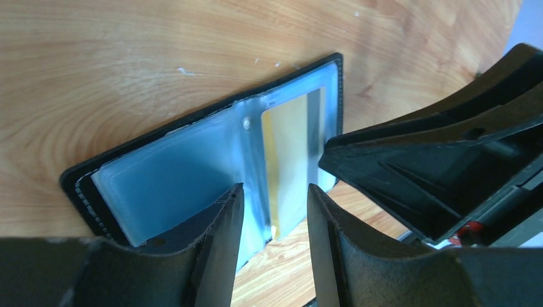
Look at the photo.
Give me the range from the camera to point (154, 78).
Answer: approximately 11 centimeters
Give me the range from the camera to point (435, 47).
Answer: approximately 29 centimeters
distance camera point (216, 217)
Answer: approximately 9 centimeters
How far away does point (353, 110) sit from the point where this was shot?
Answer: approximately 22 centimeters
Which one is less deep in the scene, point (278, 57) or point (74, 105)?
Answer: point (74, 105)
